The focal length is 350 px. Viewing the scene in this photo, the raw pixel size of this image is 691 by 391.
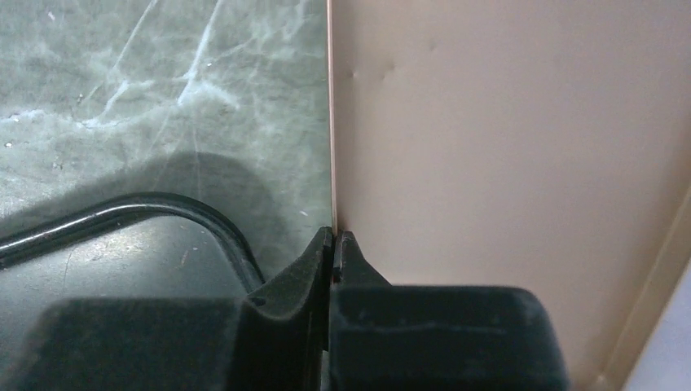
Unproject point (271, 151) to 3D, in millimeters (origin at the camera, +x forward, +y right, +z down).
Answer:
(156, -35, -19)

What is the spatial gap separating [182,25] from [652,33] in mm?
209

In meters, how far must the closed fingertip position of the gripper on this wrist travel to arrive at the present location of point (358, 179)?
0.035

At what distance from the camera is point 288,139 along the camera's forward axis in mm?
157

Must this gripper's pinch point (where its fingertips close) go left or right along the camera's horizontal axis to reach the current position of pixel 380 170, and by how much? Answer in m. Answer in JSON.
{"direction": "right", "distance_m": 0.019}

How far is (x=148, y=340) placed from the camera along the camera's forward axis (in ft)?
0.102

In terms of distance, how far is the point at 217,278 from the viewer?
170 mm

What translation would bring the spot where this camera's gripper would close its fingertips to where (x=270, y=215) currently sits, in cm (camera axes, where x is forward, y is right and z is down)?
(1.7, -3.3, -0.9)

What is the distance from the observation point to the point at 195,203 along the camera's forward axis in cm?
15.6

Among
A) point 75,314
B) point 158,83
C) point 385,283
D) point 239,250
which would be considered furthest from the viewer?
point 239,250

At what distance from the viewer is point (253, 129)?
152mm

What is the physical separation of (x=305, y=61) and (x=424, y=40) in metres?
0.053

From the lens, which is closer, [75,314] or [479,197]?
[75,314]

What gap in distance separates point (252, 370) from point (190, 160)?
131 mm

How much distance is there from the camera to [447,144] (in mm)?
171

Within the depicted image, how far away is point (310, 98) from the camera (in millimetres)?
153

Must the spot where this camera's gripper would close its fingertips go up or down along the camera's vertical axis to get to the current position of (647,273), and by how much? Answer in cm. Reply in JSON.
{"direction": "down", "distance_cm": 3.0}

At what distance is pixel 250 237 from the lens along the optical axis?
6.59 inches

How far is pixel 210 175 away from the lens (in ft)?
0.506

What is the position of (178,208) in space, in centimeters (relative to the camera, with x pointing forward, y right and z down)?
(15.5, -7.6, 0.7)

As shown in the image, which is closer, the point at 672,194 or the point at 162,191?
the point at 162,191

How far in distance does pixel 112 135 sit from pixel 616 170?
0.795 ft

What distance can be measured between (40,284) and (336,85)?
15.6cm

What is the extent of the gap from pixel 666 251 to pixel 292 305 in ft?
0.792

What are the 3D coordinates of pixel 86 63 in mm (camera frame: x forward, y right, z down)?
(131, -100, -49)

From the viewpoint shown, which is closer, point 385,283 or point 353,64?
point 385,283

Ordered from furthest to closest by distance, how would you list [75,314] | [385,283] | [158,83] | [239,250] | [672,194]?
[672,194] → [239,250] → [158,83] → [385,283] → [75,314]
